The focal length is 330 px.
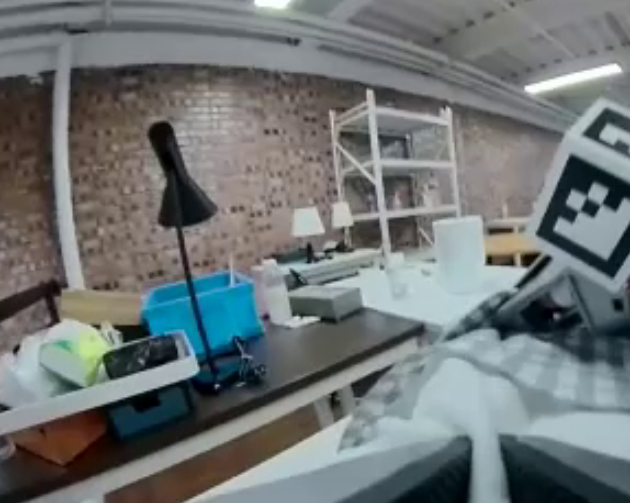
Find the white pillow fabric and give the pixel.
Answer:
(484, 477)

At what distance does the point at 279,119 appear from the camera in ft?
9.70

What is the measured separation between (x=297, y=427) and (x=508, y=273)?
138.7 cm

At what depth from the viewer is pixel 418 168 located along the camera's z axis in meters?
2.93

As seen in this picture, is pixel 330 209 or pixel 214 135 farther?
pixel 330 209

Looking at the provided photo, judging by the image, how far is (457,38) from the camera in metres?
3.08

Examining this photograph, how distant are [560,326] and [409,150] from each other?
141.01 inches

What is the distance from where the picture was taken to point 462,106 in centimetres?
379.4

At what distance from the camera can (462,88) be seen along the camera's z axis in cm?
376.5

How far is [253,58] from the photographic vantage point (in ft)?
9.24

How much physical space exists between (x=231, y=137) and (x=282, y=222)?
795 millimetres

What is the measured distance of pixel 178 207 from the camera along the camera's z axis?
2.280 ft

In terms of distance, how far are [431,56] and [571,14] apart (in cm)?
137.5

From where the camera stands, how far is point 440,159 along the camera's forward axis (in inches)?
143.40

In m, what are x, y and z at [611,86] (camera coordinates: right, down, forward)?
(4.015, -2.673, 3.292)

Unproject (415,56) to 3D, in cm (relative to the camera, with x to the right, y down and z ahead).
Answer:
(86.3, -202.4, 309.3)

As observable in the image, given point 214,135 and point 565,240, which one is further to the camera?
point 214,135

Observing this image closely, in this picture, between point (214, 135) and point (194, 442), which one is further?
point (214, 135)
